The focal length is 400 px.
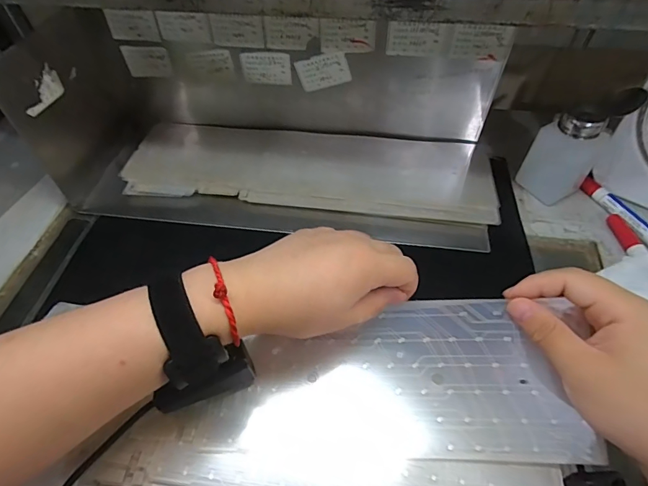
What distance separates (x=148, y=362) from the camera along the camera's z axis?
0.225 metres

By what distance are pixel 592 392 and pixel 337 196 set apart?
304 mm

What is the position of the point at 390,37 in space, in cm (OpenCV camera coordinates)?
(7.1, -22.2, 43.5)

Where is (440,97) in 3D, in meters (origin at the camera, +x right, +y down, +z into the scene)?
(0.139, -0.175, 0.486)

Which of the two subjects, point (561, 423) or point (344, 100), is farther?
point (344, 100)

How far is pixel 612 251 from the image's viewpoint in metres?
0.427

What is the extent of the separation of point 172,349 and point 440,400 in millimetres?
194

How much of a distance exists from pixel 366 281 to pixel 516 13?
20.5 centimetres

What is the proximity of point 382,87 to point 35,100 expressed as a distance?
1.237ft

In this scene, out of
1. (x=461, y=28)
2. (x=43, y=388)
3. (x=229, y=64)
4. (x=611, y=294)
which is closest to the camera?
(x=43, y=388)

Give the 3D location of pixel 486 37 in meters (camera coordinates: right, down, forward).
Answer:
(0.169, -0.214, 0.424)

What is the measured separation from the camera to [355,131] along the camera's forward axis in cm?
54.3

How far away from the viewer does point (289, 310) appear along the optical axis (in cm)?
25.6

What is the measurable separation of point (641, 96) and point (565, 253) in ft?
0.525

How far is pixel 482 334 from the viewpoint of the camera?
0.298 m

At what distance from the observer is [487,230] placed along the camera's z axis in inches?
17.30

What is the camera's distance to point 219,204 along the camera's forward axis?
47.5 centimetres

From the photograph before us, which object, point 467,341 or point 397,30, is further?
point 397,30

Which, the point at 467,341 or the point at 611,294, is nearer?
the point at 611,294

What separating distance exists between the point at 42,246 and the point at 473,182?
495 mm

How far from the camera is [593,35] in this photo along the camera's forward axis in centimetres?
54.3

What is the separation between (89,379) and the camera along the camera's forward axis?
0.214 metres

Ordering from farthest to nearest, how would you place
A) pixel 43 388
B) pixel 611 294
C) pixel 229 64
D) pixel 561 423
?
pixel 229 64 → pixel 561 423 → pixel 611 294 → pixel 43 388
